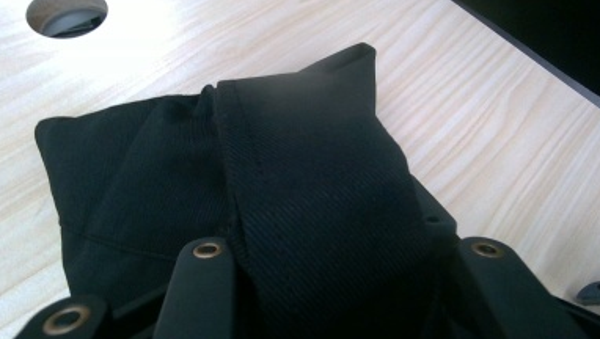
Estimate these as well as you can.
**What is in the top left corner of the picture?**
A round hole in the table

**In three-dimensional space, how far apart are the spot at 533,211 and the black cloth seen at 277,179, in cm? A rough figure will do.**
I get 20 centimeters.

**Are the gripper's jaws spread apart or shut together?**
Open, with the jaws apart

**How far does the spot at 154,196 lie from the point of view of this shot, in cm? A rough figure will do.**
I'd say 15 centimeters.

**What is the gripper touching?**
Dark folded fabric

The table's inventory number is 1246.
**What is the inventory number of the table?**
The table's inventory number is 1246.

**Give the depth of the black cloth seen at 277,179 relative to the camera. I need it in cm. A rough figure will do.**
8 centimeters.

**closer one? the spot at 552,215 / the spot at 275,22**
It's the spot at 552,215.

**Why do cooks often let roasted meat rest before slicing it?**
Resting helps the meat keep more of its juices when it is cut.

